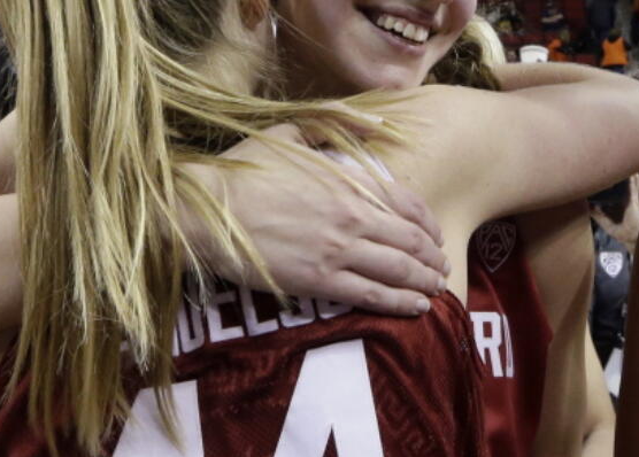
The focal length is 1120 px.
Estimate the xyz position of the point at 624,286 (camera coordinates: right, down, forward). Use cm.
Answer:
(76, 14, 280)

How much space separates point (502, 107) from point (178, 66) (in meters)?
0.31

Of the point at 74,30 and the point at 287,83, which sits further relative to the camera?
the point at 287,83

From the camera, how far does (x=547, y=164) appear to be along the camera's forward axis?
1.08 m

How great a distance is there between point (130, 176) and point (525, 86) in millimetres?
651

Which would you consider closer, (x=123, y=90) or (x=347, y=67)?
(x=123, y=90)

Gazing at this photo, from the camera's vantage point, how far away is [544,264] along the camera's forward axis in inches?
50.9

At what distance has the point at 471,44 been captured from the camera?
1.59m

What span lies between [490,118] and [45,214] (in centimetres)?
41

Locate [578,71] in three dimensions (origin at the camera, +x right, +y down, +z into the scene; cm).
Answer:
(31, -19, 132)

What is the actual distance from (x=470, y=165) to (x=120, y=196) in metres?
0.32

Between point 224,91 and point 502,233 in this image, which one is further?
point 502,233

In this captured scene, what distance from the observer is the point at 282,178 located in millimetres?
934

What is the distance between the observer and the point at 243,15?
1140 millimetres

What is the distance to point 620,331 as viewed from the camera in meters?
2.76

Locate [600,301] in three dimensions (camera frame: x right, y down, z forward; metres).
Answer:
(0.69, 0.18, 2.77)

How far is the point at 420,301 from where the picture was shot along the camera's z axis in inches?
36.8

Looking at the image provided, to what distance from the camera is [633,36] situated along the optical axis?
16.7 meters

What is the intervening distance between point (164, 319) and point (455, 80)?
706mm

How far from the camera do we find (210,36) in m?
1.07

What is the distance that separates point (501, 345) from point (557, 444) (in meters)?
0.17
